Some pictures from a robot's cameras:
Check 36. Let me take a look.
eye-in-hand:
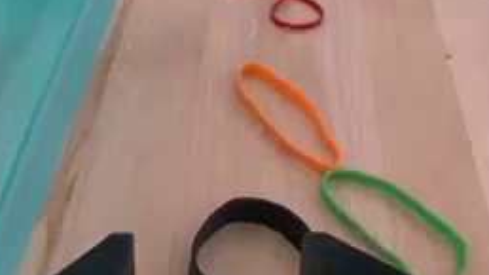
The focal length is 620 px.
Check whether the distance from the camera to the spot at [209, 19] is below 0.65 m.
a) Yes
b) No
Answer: a
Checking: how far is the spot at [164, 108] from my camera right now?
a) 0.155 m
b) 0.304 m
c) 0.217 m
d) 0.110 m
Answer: b
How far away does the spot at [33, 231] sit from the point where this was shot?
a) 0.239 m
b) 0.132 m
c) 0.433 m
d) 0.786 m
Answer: a
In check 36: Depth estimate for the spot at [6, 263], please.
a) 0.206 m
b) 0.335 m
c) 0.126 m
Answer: a
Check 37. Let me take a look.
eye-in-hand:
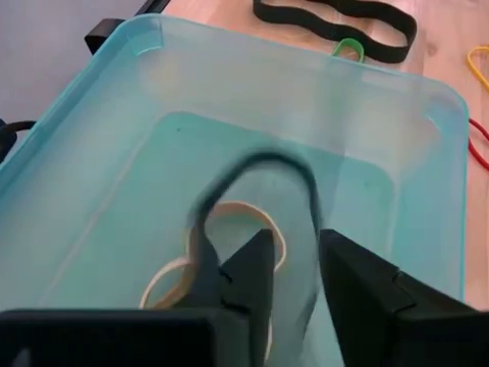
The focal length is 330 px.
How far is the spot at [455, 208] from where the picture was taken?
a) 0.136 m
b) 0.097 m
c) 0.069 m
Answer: a
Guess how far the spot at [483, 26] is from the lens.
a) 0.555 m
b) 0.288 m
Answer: b
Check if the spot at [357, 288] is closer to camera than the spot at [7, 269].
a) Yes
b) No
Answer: a
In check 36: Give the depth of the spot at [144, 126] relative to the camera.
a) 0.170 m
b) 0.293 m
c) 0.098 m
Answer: b
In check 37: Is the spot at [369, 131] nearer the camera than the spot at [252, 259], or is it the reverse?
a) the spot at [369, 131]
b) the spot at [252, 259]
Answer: b
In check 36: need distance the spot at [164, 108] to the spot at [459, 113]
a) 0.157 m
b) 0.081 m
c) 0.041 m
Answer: a
